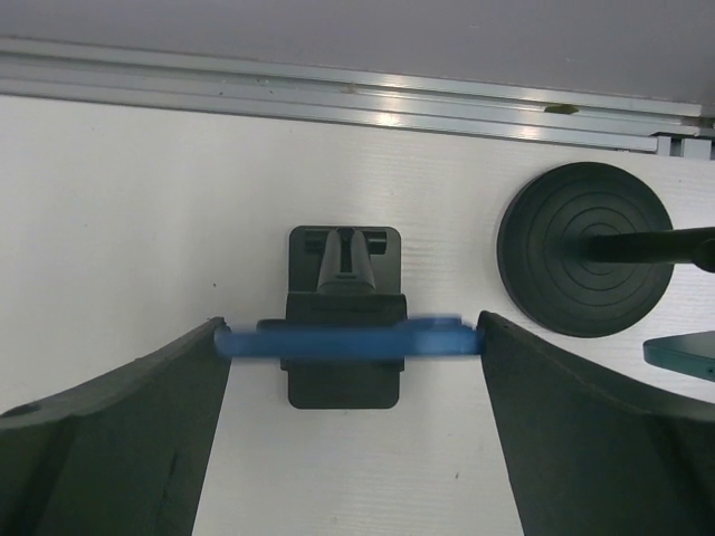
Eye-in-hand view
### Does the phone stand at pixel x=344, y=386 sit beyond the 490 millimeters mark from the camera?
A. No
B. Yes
A. No

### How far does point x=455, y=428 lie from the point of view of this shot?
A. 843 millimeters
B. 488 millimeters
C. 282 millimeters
C. 282 millimeters

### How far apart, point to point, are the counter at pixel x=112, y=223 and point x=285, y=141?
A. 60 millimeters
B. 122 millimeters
B. 122 millimeters

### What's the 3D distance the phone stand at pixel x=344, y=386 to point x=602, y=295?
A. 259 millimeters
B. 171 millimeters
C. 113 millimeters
B. 171 millimeters

